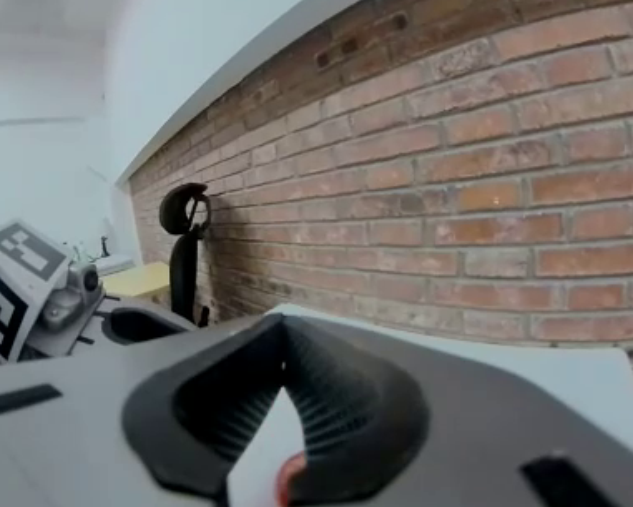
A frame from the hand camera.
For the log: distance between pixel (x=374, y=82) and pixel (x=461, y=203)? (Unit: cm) Approx. 25.8cm
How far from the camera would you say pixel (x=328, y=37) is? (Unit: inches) Approx. 15.5in
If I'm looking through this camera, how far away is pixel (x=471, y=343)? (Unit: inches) Approx. 16.4in
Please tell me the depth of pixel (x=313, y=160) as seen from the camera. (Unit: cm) Approx. 51.5cm
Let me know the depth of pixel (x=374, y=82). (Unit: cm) Approx. 38.0cm
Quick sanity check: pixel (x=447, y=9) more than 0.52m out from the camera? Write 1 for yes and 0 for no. 0
